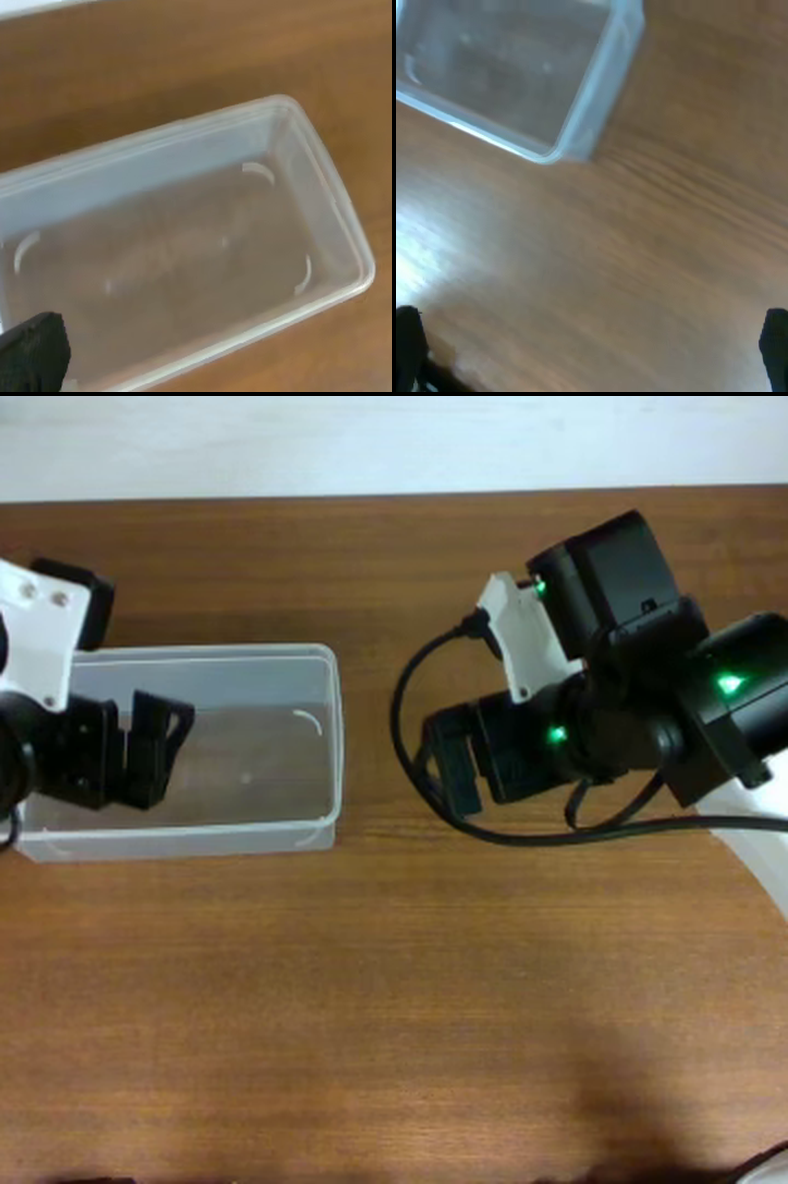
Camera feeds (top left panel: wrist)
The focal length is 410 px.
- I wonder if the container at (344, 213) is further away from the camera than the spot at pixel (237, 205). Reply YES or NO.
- NO
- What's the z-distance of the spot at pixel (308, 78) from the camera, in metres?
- The camera is 0.487 m from the spot at pixel (308, 78).
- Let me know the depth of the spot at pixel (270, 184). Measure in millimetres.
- I'd estimate 443 mm.
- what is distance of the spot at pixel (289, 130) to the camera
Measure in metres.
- The depth is 0.380 m.
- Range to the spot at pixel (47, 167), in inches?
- The depth is 13.8 in.
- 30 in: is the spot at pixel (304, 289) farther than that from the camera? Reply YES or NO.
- NO
